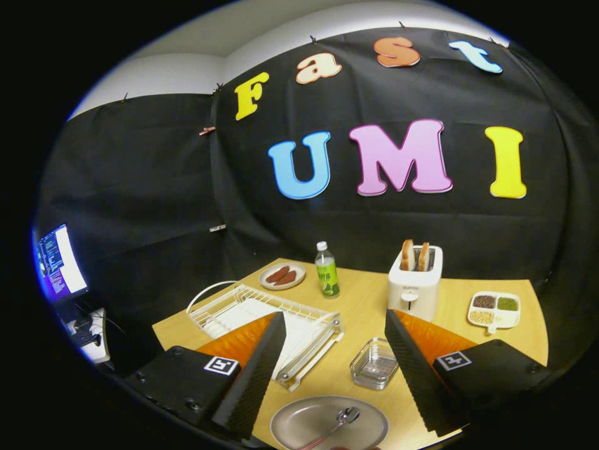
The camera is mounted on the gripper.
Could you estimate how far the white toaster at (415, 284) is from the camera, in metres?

0.360 m

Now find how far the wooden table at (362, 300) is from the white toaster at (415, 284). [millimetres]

243 mm

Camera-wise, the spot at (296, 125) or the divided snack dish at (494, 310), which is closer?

The divided snack dish at (494, 310)

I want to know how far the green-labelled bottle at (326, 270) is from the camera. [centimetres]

57.8 cm

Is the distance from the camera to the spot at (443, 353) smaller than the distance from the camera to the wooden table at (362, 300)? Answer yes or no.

Yes

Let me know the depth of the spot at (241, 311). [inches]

23.5 in

